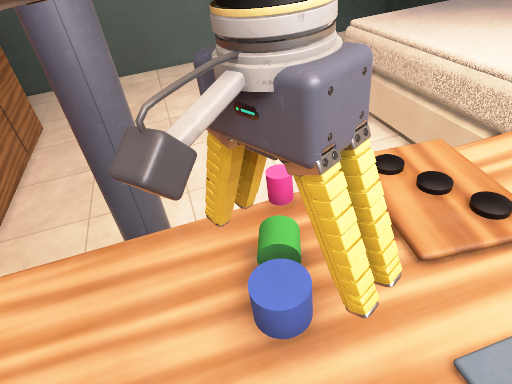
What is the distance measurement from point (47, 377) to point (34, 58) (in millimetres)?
3792

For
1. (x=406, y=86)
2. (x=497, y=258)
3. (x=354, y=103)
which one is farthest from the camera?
(x=406, y=86)

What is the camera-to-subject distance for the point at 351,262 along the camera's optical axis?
0.657 ft

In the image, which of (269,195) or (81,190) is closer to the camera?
(269,195)

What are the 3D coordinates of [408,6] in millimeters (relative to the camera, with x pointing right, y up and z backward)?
(1605, 1952, -3720)

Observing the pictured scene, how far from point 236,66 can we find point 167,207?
65.31 inches

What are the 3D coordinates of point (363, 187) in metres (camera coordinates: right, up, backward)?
(0.062, 0.003, -0.205)

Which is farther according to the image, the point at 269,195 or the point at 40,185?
the point at 40,185

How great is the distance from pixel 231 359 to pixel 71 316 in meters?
0.187

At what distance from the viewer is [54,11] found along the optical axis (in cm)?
69.7

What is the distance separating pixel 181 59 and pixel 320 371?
12.511 feet

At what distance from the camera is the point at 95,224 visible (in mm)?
1721

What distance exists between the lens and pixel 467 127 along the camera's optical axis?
60.86 inches

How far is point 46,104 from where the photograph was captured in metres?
3.204

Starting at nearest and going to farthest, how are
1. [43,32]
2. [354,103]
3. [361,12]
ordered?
1. [354,103]
2. [43,32]
3. [361,12]

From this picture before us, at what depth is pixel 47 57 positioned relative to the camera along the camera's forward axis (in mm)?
748

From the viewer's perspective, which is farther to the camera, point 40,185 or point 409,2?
point 409,2

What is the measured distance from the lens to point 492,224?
40.3 cm

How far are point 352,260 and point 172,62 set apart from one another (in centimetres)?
386.1

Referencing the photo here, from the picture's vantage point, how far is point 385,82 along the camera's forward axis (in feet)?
6.726

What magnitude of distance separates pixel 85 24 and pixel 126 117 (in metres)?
0.223

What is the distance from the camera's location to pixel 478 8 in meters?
2.167

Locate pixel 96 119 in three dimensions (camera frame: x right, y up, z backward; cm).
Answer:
(-37.6, 17.1, -83.3)
